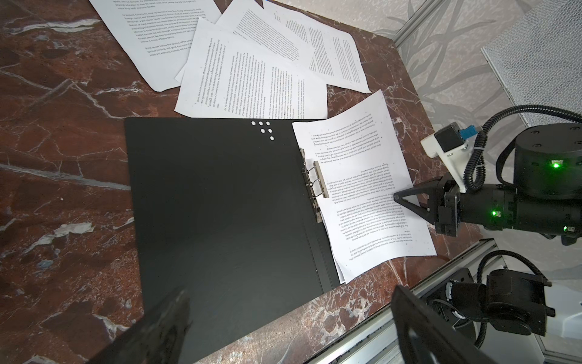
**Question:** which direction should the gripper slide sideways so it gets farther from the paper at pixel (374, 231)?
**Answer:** left

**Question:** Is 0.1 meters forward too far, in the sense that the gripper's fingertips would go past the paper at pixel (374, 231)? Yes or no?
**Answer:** no

